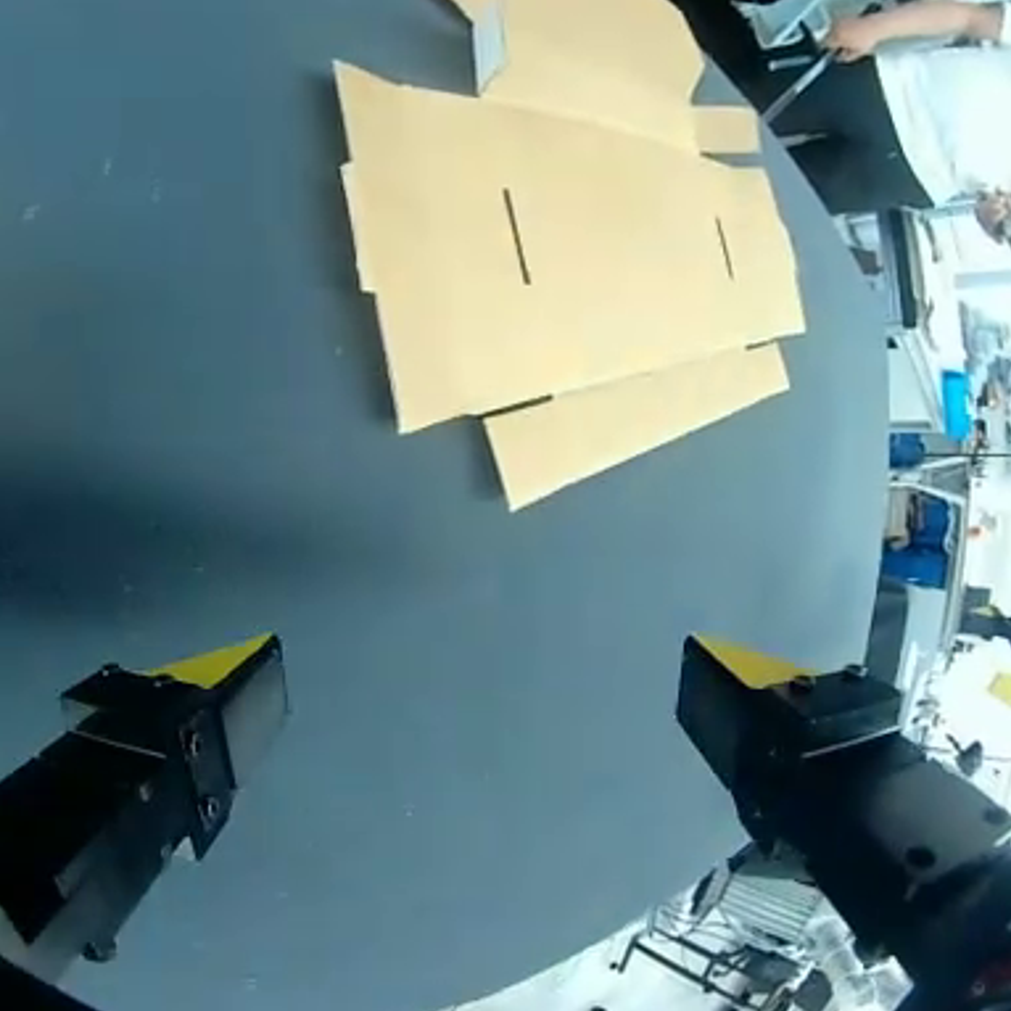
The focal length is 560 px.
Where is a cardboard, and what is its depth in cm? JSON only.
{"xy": [571, 436], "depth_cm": 23.6}
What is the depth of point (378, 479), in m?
0.186
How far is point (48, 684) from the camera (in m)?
0.116
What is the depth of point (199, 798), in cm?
6.3
